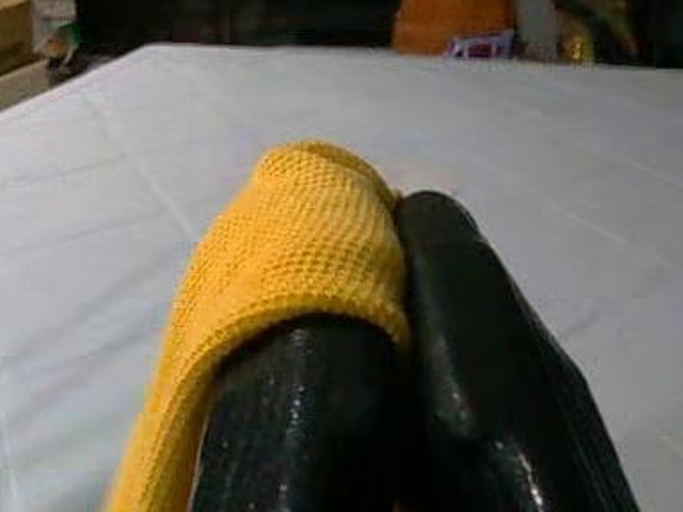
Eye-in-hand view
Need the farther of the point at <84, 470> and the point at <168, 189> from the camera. The point at <168, 189>.
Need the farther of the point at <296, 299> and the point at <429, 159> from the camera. The point at <429, 159>.
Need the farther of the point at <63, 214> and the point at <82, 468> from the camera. The point at <63, 214>.
